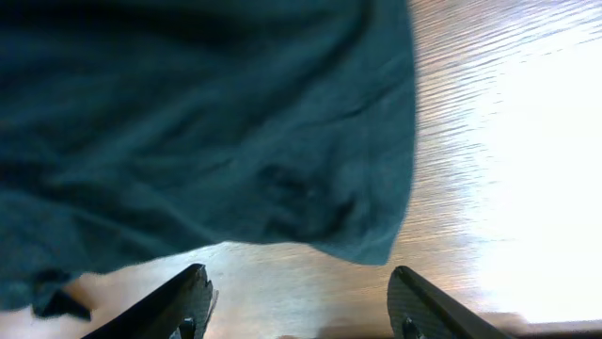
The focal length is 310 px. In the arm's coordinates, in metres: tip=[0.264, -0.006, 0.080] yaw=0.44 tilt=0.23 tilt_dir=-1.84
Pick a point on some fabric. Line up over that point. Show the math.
Fabric: pixel (208, 122)
Going straight down, the gripper lands at: (324, 139)
Offset right in the picture ≈ -0.066 m
Offset up in the picture ≈ 0.006 m
Picture right, in the arm's axes = (cos(yaw), sin(yaw)) = (cos(0.44), sin(0.44)) = (0.905, 0.426)
Picture up, in the arm's axes = (-sin(yaw), cos(yaw)) = (-0.426, 0.905)
Move = offset right * picture right + offset up * picture up = -0.066 * (0.905, 0.426) + 0.006 * (-0.426, 0.905) = (-0.062, -0.023) m
New position = tip + move = (0.264, -0.006) + (-0.062, -0.023) = (0.202, -0.029) m
Distance to move = sqrt((-0.062)^2 + (-0.023)^2) = 0.066 m
Lined up already (within 0.02 m)? 0.066 >= 0.02, so no
